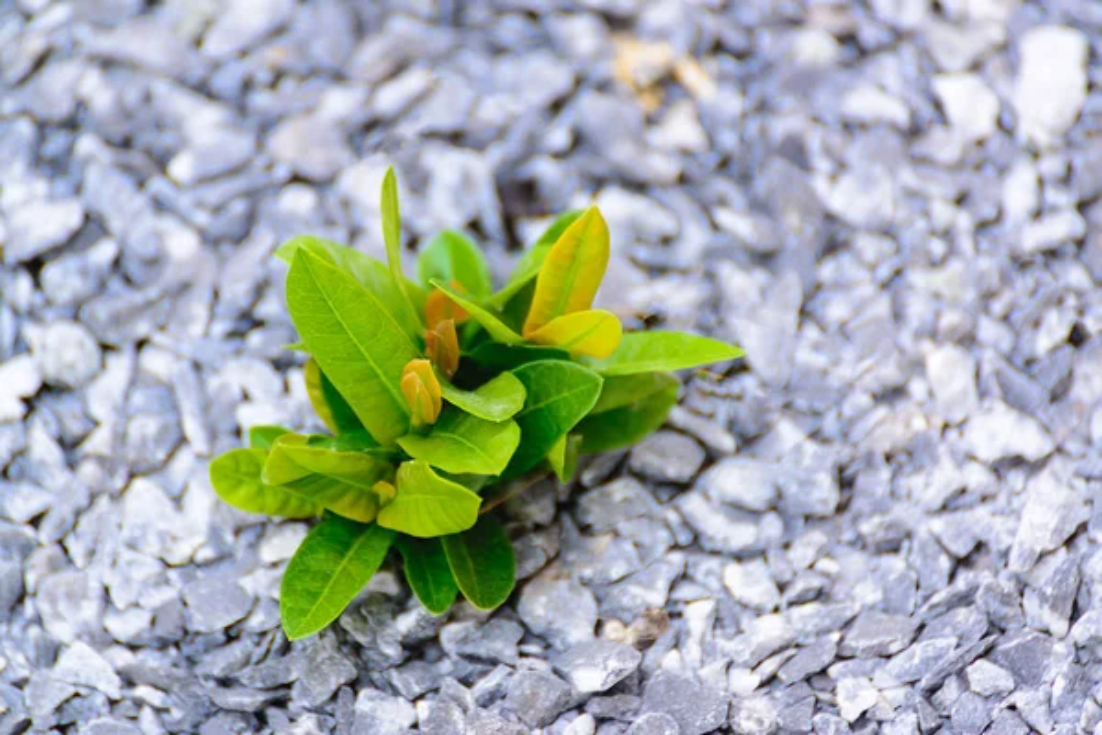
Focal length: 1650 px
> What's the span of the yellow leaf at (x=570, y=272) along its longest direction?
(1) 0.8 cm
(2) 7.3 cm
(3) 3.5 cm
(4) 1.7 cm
3
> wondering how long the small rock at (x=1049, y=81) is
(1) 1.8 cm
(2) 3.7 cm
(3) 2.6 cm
2
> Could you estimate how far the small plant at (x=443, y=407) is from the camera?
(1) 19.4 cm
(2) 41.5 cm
2
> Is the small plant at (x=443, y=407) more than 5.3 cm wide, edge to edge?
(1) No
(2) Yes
2
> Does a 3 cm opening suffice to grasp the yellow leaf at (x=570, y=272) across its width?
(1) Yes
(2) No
1
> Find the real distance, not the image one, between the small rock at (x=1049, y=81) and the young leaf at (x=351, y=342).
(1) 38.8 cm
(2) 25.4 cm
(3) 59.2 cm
2
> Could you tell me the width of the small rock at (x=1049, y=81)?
2.2 cm
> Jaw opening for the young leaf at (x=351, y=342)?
2.1 cm
